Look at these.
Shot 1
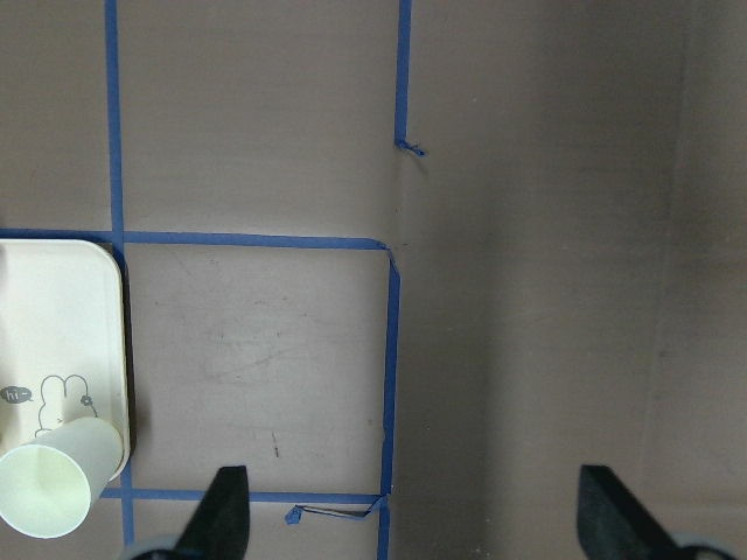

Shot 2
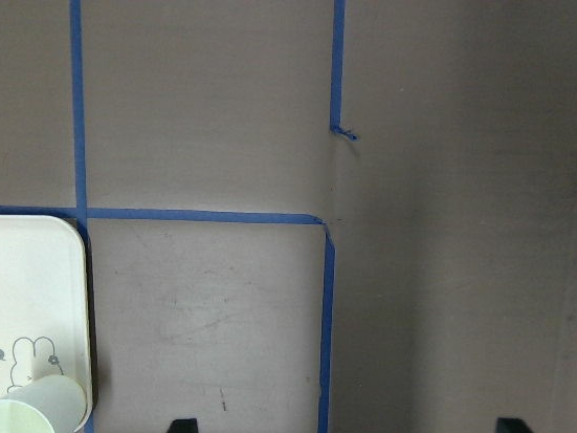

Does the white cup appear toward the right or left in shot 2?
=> Left
